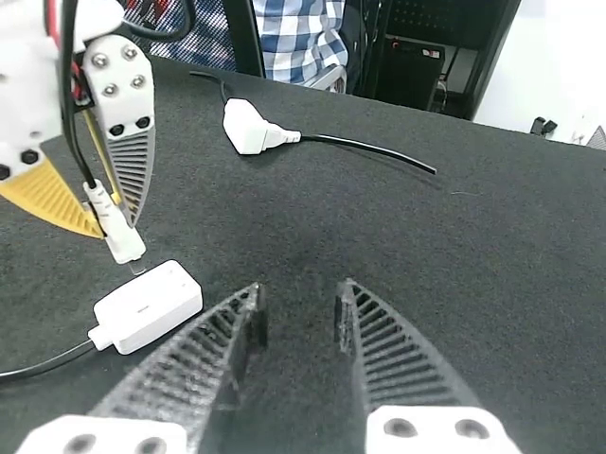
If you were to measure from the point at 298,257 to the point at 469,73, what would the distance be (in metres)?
1.586

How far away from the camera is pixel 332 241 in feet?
0.904

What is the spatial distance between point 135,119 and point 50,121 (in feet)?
0.092

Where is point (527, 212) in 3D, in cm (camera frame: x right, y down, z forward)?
(16.3, -0.7, 30.6)

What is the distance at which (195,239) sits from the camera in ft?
0.888

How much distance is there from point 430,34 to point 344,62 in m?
0.772

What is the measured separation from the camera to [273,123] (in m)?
0.375

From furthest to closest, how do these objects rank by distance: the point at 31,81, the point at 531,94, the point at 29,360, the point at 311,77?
the point at 531,94
the point at 311,77
the point at 29,360
the point at 31,81

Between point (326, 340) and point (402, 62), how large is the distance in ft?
4.858

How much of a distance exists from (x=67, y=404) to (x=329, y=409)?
11.8cm

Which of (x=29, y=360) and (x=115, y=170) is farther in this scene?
(x=29, y=360)

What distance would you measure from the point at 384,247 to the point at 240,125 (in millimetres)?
151

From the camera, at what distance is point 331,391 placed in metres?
0.206

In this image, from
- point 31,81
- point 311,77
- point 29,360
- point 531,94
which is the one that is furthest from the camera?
point 531,94

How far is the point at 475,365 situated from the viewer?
22.0 centimetres

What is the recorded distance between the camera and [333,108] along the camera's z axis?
1.316 ft

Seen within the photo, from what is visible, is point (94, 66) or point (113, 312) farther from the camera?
point (113, 312)

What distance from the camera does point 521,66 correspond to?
58.28 inches

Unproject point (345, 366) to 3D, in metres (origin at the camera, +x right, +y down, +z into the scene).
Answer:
(0.024, 0.072, 0.215)

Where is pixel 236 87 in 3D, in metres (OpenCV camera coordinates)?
(-0.060, -0.131, 0.420)

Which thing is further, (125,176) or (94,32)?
(125,176)

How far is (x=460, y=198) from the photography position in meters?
0.314

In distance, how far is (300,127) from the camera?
374 millimetres
